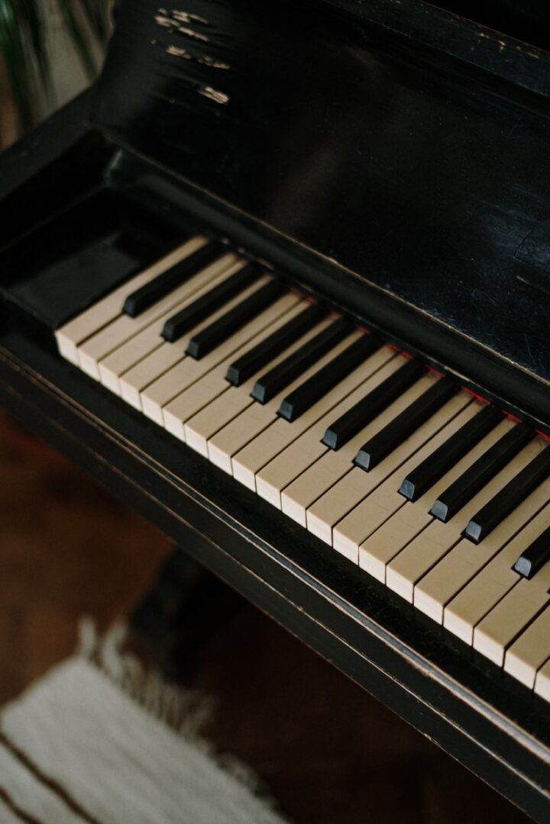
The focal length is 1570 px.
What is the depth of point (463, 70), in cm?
102.6
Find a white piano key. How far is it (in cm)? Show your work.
Pixel: (361, 484)
Opposite edges: (323, 539), (460, 394)
Span in the image = √((460 − 323)² + (539 − 394)²) = 199 px
Physical span ≈ 13.3 cm
Depth = focal length × physical span / span in the image = 1570 × 13.3 / 199 = 104.9 cm
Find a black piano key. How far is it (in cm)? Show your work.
Pixel: (449, 453)
Opposite edges: (403, 495), (498, 410)
Span in the image = √((498 − 403)² + (495 − 410)²) = 127 px
Physical span ≈ 8.6 cm
Depth = focal length × physical span / span in the image = 1570 × 8.6 / 127 = 106.3 cm
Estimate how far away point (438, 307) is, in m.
1.068
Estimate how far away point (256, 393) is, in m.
1.112
